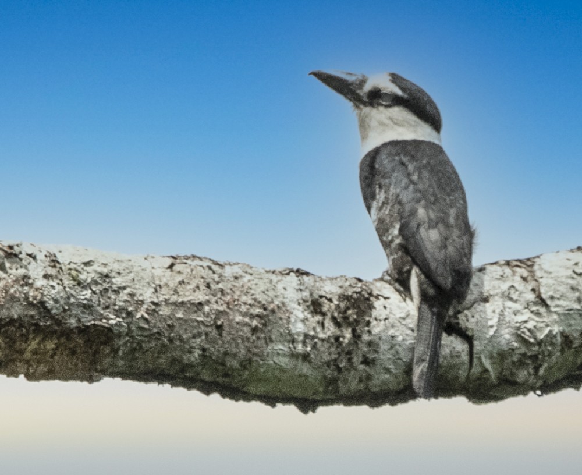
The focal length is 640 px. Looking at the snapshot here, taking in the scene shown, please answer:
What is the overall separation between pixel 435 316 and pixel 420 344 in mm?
163

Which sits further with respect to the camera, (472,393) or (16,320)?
(472,393)

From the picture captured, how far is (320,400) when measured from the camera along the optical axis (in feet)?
8.62

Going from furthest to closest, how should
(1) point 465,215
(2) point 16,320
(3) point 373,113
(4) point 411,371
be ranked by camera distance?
(3) point 373,113
(1) point 465,215
(4) point 411,371
(2) point 16,320

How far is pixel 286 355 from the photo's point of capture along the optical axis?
8.02 feet

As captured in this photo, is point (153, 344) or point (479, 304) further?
point (479, 304)

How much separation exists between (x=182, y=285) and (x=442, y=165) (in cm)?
173

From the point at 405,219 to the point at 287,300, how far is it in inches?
37.1

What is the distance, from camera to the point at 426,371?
2547 mm

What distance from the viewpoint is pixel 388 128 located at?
402 centimetres

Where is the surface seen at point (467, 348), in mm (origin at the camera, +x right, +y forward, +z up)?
(743, 2707, -469)

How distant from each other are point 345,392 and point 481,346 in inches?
23.7

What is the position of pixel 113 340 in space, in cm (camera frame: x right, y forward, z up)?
(-63, 228, -36)

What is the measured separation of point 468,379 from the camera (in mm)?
2719

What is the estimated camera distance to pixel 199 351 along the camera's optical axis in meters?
2.36

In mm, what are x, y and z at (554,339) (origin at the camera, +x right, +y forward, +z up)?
(1128, 2750, -436)

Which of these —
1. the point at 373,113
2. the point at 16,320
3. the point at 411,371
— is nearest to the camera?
the point at 16,320

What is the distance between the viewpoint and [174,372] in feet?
7.86

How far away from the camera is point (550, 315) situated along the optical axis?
277cm

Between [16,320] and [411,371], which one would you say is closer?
[16,320]

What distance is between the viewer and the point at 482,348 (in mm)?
2678

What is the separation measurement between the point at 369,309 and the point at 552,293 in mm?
841

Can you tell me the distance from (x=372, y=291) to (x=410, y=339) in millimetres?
251
